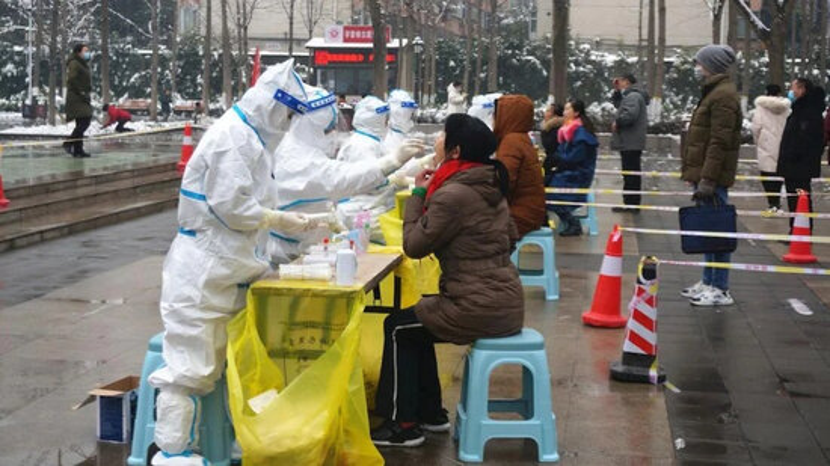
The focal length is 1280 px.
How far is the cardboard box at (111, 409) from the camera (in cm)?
669.9
